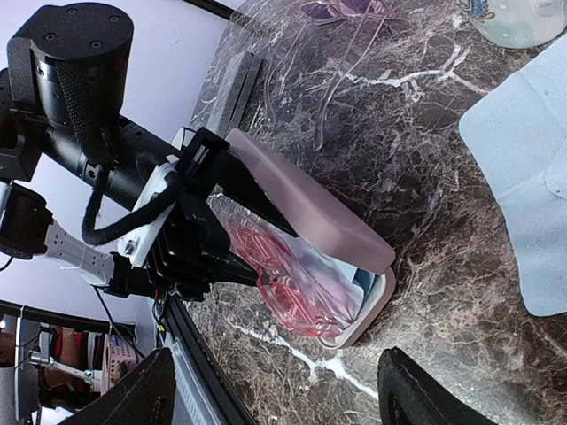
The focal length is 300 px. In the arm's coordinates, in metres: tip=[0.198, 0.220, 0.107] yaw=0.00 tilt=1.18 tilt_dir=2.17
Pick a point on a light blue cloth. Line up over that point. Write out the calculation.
Light blue cloth: pixel (515, 130)
Going straight down, the gripper lands at: (421, 347)
Offset right in the picture ≈ 0.085 m
Offset up in the picture ≈ 0.101 m
Picture right, in the arm's axes = (cos(yaw), sin(yaw)) = (cos(0.00), sin(0.00)) = (1.000, 0.000)
Picture up, in the arm's axes = (-sin(yaw), cos(yaw)) = (0.000, 1.000)
Move = offset right · picture right + offset up · picture up = 0.085 · (1.000, 0.000) + 0.101 · (0.000, 1.000) = (0.085, 0.101) m
New position = tip + move = (0.198, 0.220) + (0.085, 0.101) = (0.283, 0.321) m
Distance to move = √(0.085² + 0.101²) = 0.132 m
Lined up already (within 0.02 m)? 0.132 ≥ 0.02, so no
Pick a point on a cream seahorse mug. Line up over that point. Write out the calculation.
Cream seahorse mug: pixel (499, 21)
Going straight down, the gripper lands at: (421, 347)
Offset right in the picture ≈ 0.110 m
Offset up in the picture ≈ 0.149 m
Picture right, in the arm's axes = (cos(yaw), sin(yaw)) = (cos(0.00), sin(0.00)) = (1.000, 0.000)
Picture up, in the arm's axes = (-sin(yaw), cos(yaw)) = (0.000, 1.000)
Move = offset right · picture right + offset up · picture up = 0.110 · (1.000, 0.000) + 0.149 · (0.000, 1.000) = (0.110, 0.149) m
New position = tip + move = (0.198, 0.220) + (0.110, 0.149) = (0.308, 0.369) m
Distance to move = √(0.110² + 0.149²) = 0.185 m
Lined up already (within 0.02 m)? 0.185 ≥ 0.02, so no
